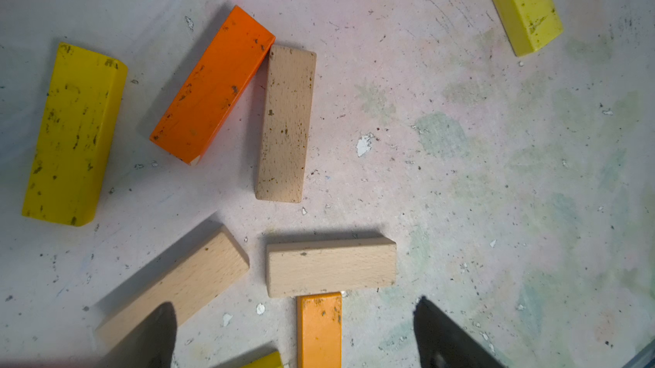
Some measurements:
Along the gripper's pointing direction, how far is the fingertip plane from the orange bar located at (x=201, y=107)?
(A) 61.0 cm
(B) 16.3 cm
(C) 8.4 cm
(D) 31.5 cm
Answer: (C)
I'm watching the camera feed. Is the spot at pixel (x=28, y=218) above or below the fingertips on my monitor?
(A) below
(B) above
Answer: (B)
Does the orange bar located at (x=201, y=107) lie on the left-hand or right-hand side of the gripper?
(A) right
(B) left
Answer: (B)
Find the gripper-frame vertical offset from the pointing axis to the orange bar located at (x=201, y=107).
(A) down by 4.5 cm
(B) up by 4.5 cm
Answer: (B)
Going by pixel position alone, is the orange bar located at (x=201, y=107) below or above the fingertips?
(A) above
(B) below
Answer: (A)
